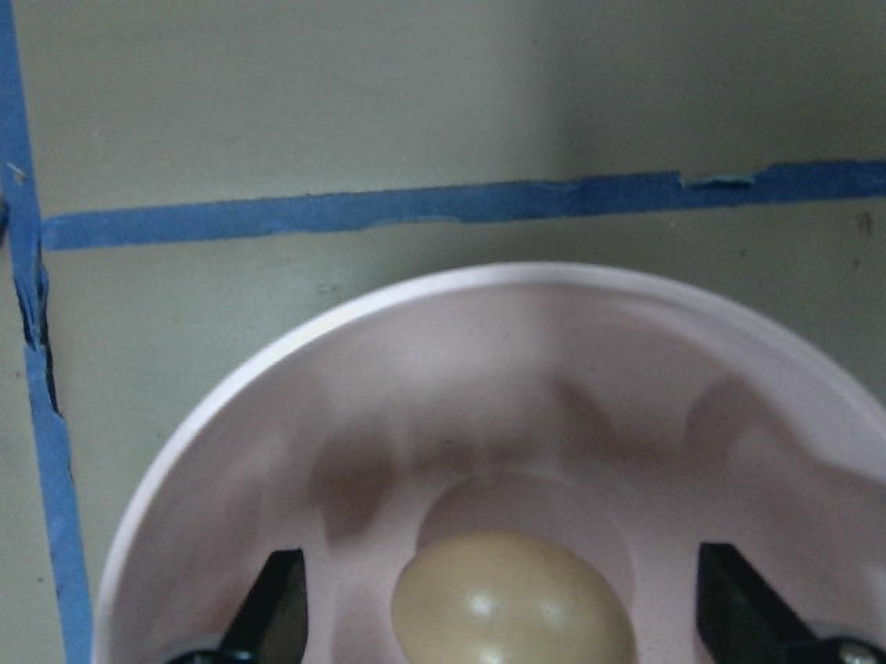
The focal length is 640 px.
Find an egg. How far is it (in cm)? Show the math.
Pixel: (485, 595)
Edge pixels: (392, 597), (618, 597)
Apparent span = 618 − 392 = 226 px
Real span ≈ 5.4 cm
Distance = focal length × real span / apparent span = 640 × 5.4 / 226 = 15.3 cm
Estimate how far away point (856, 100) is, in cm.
15.6
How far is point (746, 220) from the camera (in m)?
0.161
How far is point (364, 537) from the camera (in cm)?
16.9
